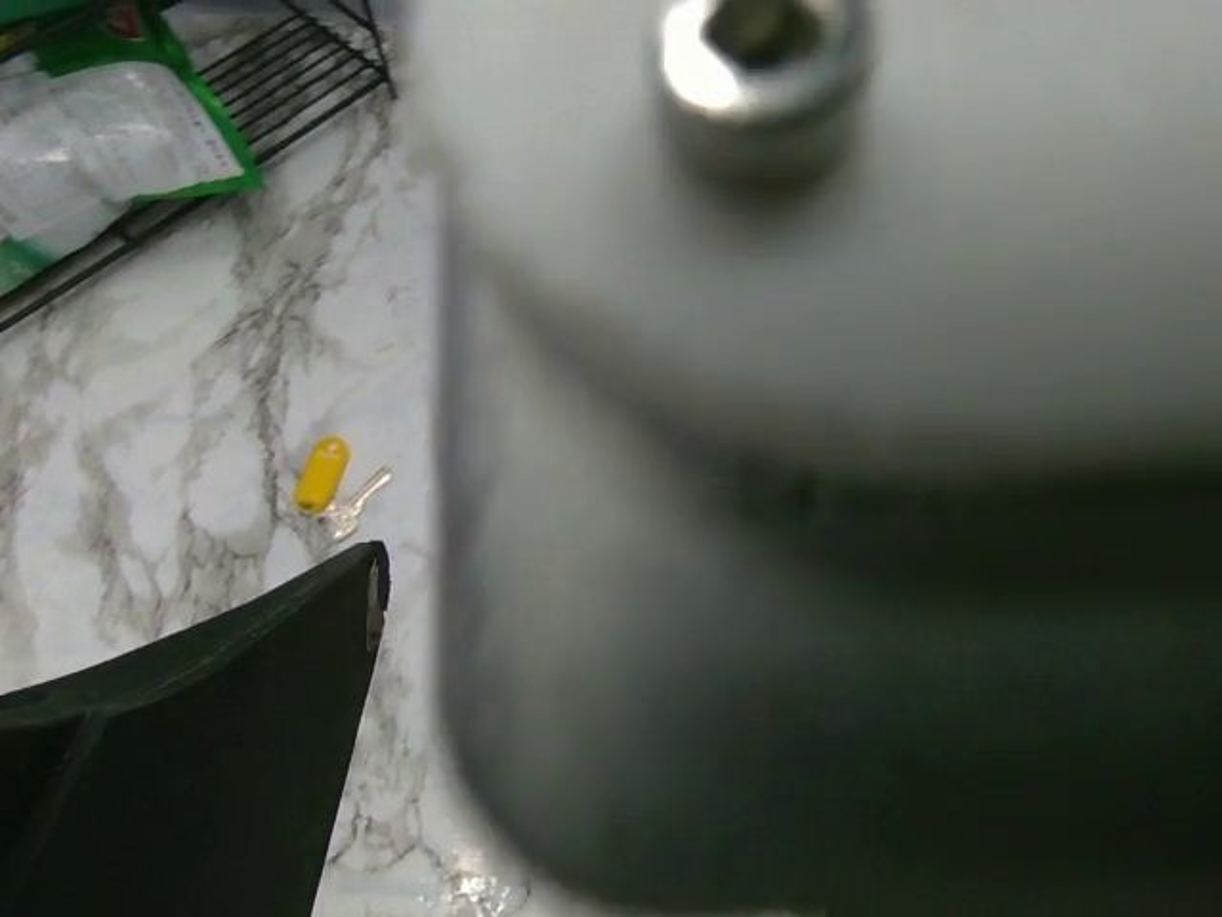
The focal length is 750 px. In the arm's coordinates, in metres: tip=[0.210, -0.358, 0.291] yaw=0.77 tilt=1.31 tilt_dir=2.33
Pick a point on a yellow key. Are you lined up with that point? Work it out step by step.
Yellow key: pixel (319, 478)
Going straight down, the gripper lands at: (585, 717)
Error right in the picture ≈ -0.155 m
Error up in the picture ≈ 0.128 m
Picture right, in the arm's axes = (cos(yaw), sin(yaw)) = (cos(0.77), sin(0.77)) = (0.718, 0.696)
Picture up, in the arm's axes = (-sin(yaw), cos(yaw)) = (-0.696, 0.718)
Move = error right × picture right + error up × picture up = -0.155 × (0.718, 0.696) + 0.128 × (-0.696, 0.718) = (-0.200, -0.016) m
Target = tip + move = (0.210, -0.358) + (-0.200, -0.016) = (0.010, -0.374) m
Length of the move = √((-0.200)² + (-0.016)²) = 0.201 m
Lined up (within 0.02 m)? 0.201 ≥ 0.02, so no
